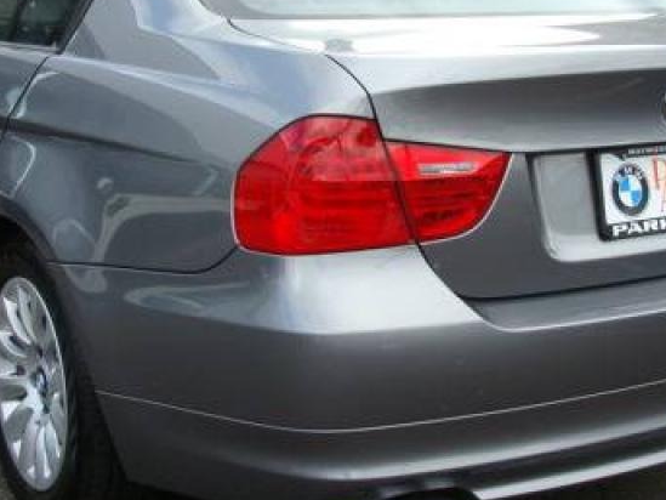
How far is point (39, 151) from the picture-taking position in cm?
298

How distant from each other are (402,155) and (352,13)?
66cm

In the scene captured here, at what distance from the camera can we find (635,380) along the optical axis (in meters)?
2.63

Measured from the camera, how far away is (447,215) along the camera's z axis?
8.07 feet

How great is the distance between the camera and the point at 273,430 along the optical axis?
2.46 meters

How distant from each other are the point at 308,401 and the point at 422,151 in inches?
20.2

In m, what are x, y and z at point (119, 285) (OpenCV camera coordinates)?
(-0.44, 0.07, 2.68)

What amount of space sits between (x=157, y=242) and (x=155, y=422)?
0.37 m

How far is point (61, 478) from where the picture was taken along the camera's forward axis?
3008 millimetres

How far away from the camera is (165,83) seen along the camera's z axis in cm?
270

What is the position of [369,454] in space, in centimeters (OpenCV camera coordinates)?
(7, 38, 244)

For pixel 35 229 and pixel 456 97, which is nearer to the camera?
pixel 456 97

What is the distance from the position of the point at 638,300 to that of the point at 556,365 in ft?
0.83

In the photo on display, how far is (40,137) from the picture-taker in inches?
118

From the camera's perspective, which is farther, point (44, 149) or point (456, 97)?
point (44, 149)

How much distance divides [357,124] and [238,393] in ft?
1.85

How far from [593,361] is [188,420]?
81cm

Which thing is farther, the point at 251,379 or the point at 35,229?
the point at 35,229

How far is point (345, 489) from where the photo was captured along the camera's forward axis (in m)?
2.46

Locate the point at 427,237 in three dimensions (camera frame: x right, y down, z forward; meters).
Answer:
(0.18, -0.02, 2.45)

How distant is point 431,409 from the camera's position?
8.04 feet
